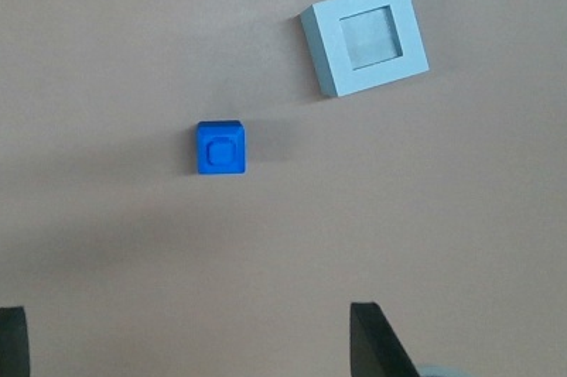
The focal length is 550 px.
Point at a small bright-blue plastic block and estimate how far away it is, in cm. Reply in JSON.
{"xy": [219, 147], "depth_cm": 51.5}
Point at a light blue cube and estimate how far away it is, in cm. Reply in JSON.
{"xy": [364, 37], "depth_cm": 51.8}
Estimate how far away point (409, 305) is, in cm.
60.5
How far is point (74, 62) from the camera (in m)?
0.58
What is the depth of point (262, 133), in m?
0.59
